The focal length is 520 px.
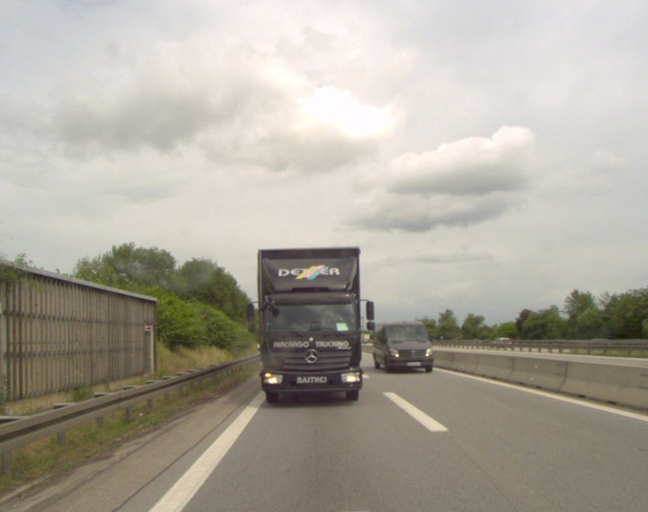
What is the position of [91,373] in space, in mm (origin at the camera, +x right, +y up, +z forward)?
(-5714, -2881, 12355)

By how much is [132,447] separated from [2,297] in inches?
143

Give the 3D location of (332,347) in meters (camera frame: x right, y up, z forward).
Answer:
(0.17, -2.04, 11.41)

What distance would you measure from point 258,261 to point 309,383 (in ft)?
11.9

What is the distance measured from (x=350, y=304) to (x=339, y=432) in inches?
142

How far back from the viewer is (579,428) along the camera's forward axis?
8.68 metres

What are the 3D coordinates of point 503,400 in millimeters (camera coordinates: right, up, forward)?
(4394, -3563, 12498)

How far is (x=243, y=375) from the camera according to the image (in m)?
21.6

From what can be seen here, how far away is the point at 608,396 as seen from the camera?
10933 mm

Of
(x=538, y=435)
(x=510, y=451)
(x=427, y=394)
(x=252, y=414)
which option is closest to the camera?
(x=510, y=451)

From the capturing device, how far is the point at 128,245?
134 feet

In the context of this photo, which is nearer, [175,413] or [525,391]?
[175,413]

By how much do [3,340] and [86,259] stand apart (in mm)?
28534

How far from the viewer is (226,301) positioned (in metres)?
58.6

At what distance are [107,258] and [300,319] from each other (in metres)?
32.3

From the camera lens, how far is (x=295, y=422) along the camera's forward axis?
10.1 metres

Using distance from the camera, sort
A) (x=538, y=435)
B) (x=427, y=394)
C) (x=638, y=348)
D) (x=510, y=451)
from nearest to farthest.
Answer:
(x=510, y=451) → (x=538, y=435) → (x=427, y=394) → (x=638, y=348)

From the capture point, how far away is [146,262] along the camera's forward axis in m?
40.7

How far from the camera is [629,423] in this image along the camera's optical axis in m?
9.01

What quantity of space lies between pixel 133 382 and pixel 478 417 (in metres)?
10.4

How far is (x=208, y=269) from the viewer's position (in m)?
57.5

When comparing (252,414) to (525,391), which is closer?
(252,414)

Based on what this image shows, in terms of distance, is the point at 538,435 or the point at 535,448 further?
the point at 538,435
